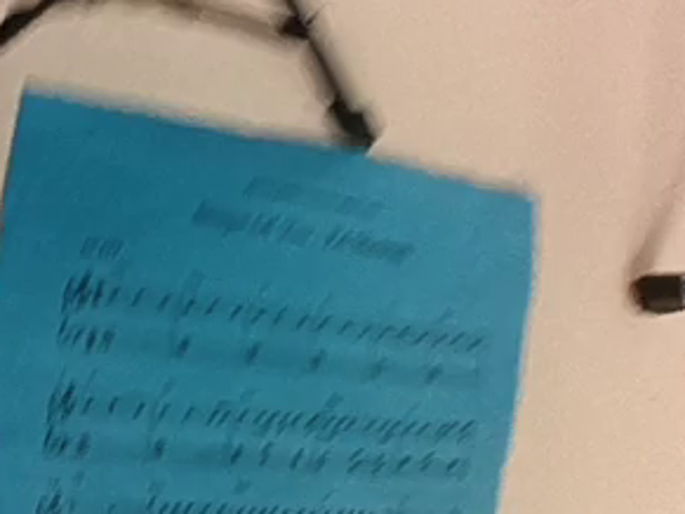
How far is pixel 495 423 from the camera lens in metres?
0.325

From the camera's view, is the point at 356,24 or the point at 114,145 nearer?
the point at 114,145

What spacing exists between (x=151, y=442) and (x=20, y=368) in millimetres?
51

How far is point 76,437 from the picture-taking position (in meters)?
0.242

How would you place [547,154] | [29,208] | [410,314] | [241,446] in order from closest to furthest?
1. [29,208]
2. [241,446]
3. [410,314]
4. [547,154]

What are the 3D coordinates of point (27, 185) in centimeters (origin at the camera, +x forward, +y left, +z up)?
(23.6, 9.8, 2.3)

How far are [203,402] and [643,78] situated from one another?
26.7 centimetres

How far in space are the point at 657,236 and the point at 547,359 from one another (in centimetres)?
9.4

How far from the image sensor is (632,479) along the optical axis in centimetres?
37.2

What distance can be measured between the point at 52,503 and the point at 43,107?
0.129m

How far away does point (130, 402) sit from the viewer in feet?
0.824

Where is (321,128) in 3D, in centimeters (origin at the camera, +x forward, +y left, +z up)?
(28.8, 0.7, 4.6)

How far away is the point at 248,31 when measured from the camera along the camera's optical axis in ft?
0.905

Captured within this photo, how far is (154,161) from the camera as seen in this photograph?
0.840ft

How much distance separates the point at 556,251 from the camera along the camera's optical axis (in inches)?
13.55

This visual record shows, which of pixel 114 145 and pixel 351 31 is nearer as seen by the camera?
pixel 114 145

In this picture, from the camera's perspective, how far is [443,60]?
12.50 inches

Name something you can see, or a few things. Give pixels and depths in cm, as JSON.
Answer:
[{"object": "sheet", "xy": [241, 482], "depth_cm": 27.0}]
